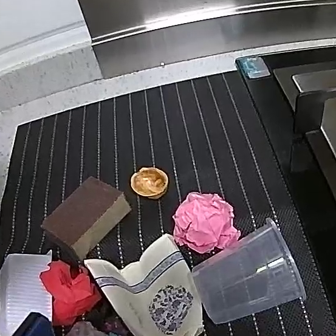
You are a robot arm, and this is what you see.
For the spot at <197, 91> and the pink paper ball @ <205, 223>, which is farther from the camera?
The spot at <197, 91>.

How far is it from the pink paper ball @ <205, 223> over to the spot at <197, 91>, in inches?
8.2 in.

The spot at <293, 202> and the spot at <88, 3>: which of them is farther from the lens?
The spot at <88, 3>.

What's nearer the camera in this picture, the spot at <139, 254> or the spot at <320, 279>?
The spot at <320, 279>.

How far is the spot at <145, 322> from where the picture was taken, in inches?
10.1 in.

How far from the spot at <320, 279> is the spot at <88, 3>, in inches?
15.8 in.

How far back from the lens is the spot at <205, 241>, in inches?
11.5 in.

